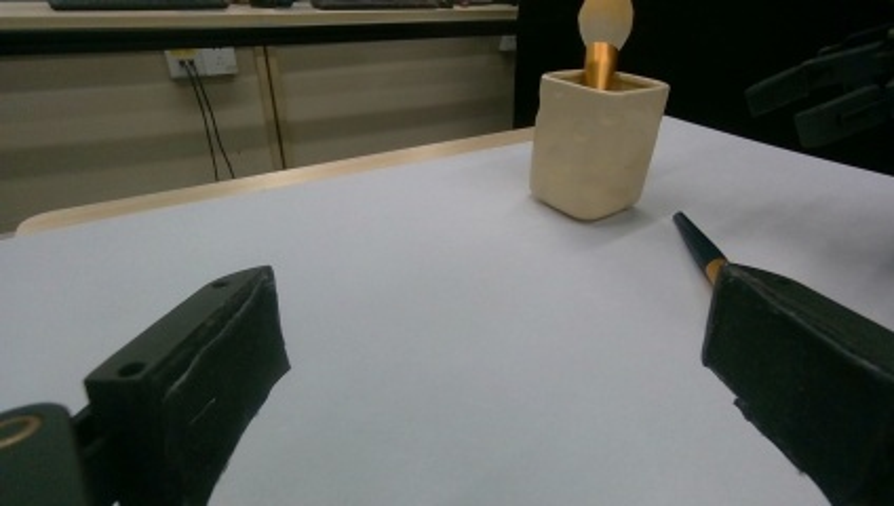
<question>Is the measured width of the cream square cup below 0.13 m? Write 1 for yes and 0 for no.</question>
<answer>1</answer>
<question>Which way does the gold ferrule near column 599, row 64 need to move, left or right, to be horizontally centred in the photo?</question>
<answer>left</answer>
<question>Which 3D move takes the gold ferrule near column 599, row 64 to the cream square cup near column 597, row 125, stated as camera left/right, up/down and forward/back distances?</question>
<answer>left 0.016 m; down 0.064 m; back 0.043 m</answer>
